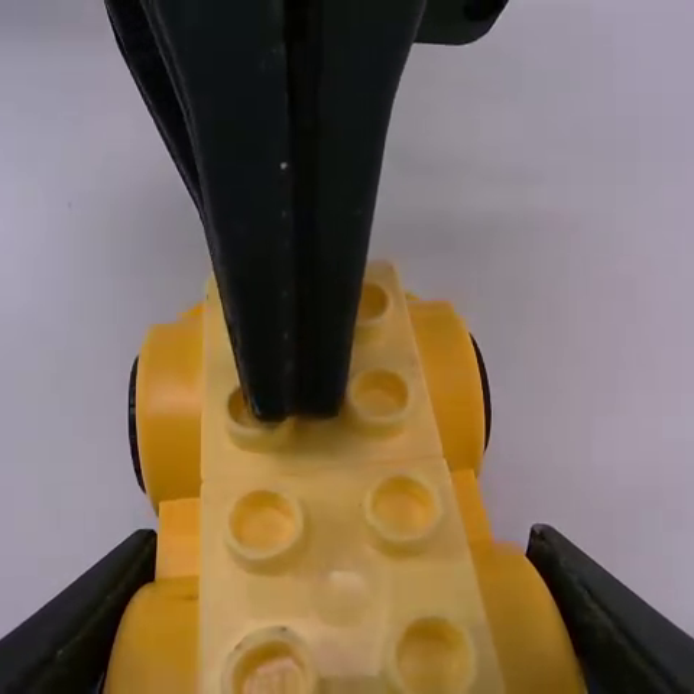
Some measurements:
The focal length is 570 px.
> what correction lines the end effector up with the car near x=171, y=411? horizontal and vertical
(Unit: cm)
I'd say 2.6cm left and 2.8cm up.
